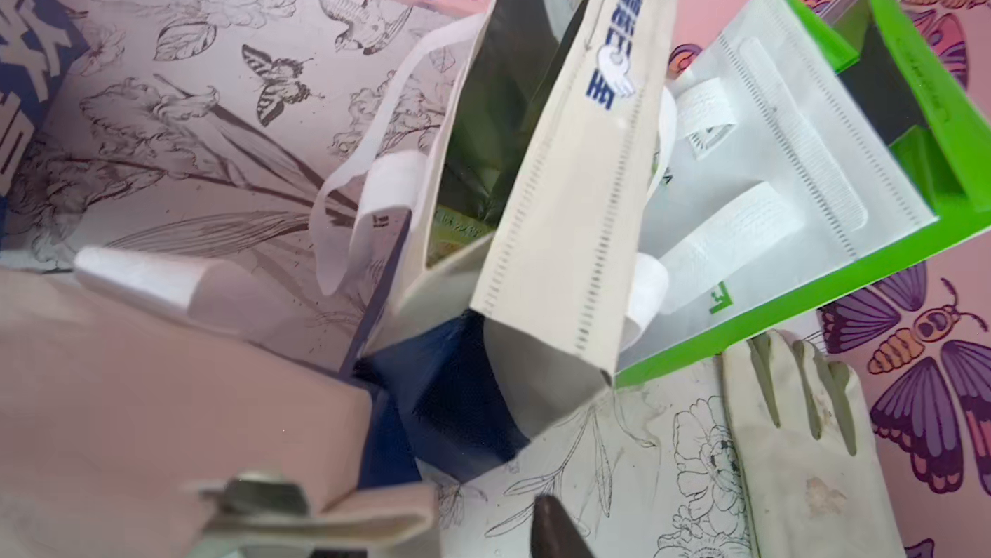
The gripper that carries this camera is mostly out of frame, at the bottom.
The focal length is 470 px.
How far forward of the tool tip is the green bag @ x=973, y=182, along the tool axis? 0.108 m
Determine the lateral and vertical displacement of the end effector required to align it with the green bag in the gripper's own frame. 0.193 m right, 0.033 m up
